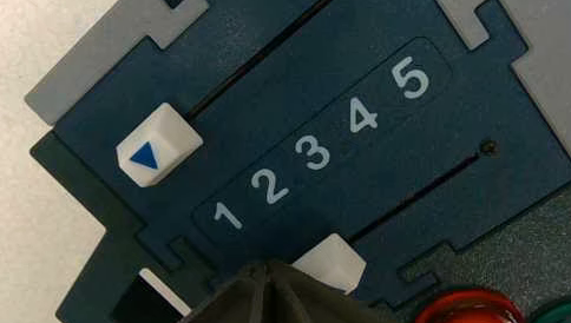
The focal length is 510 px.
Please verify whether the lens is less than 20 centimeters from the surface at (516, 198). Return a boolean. True
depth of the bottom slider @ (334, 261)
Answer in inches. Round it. 5 inches
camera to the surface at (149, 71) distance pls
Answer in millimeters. 127 millimeters
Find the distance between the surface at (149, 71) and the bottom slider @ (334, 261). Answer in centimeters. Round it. 7 centimeters
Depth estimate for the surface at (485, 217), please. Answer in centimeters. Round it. 14 centimeters
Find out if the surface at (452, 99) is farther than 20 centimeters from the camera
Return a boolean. False
